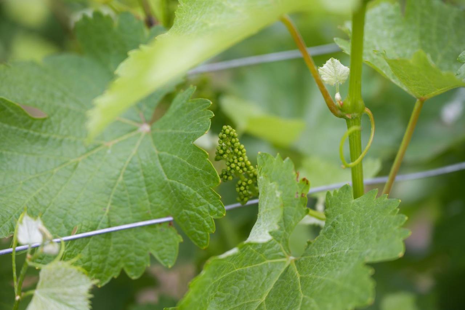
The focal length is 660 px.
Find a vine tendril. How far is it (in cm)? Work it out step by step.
Location: (366, 147)
Edges: (343, 167), (372, 113)
Size in the image = √((372 - 343)² + (167 - 113)²) = 61 px
Physical size ≈ 3.0 cm
Depth = focal length × physical size / size in the image = 660 × 3.0 / 61 = 32.5 cm
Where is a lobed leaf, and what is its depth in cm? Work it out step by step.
Location: (320, 259)
Edges: (178, 304), (403, 217)
Size in the image = √((403 - 178)² + (304 - 217)²) = 241 px
Physical size ≈ 11.9 cm
Depth = focal length × physical size / size in the image = 660 × 11.9 / 241 = 32.6 cm
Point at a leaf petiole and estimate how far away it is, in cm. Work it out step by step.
Location: (311, 66)
Edges: (284, 15), (340, 117)
Size in the image = √((340 - 284)² + (117 - 15)²) = 116 px
Physical size ≈ 5.7 cm
Depth = focal length × physical size / size in the image = 660 × 5.7 / 116 = 32.4 cm
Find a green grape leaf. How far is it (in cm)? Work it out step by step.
Location: (262, 122)
Edges: (220, 103), (298, 138)
Size in the image = √((298 - 220)² + (138 - 103)²) = 85 px
Physical size ≈ 6.5 cm
Depth = focal length × physical size / size in the image = 660 × 6.5 / 85 = 50.5 cm
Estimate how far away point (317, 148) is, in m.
0.58
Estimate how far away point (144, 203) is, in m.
0.37
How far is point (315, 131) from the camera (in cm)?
60.1
